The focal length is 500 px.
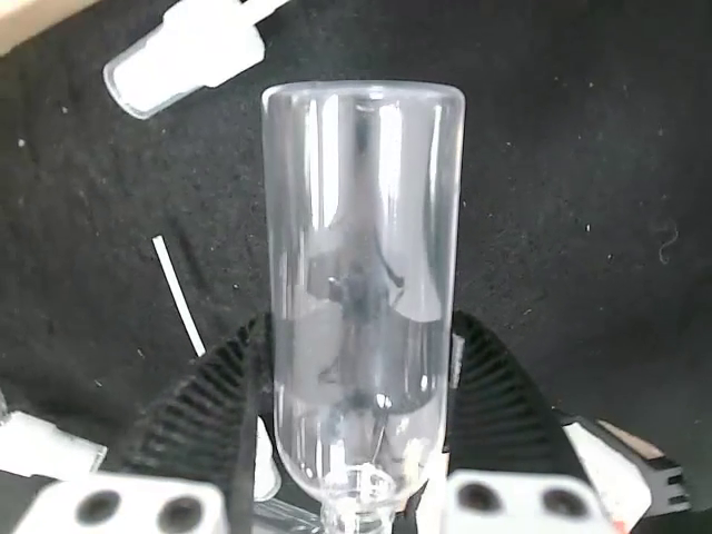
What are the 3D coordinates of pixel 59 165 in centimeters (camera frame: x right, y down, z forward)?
(-9.8, -3.2, 17.1)

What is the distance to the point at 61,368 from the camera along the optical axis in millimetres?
220

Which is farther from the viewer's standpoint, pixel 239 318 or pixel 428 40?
pixel 239 318

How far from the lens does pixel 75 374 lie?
0.221 m

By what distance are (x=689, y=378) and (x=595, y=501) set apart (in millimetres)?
167

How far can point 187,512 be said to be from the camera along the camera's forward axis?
3.04 inches

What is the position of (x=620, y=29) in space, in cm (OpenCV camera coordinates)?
(7.6, -6.5, 14.2)

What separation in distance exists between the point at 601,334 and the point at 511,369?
110 mm

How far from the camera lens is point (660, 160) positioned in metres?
0.161

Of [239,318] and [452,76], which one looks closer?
[452,76]

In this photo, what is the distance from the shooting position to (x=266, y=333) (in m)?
0.122

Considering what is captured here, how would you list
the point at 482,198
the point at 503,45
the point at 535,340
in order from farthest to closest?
the point at 535,340 > the point at 482,198 > the point at 503,45

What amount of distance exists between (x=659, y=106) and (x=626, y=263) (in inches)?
2.18

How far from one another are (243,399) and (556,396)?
161 mm

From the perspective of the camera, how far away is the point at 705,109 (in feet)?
0.500

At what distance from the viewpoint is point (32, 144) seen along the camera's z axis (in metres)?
0.168

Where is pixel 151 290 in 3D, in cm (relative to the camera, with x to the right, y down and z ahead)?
(-7.7, 1.1, 19.6)

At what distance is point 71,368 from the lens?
219 millimetres

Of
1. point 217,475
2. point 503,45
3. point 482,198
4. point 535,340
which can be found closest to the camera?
point 217,475

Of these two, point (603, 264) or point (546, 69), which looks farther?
point (603, 264)

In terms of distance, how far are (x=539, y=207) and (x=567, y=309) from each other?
46 millimetres

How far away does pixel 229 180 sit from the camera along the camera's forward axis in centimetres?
17.1

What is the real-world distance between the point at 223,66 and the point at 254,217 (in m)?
0.053
